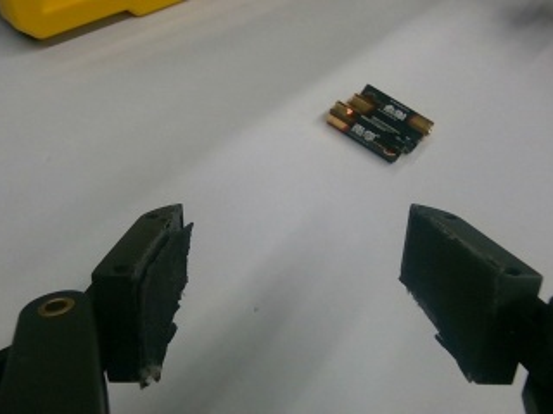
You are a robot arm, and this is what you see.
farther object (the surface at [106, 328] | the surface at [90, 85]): The surface at [90, 85]
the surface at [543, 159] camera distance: 10.4 inches
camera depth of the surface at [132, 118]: 8.2 inches
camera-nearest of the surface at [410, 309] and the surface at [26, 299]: The surface at [26, 299]
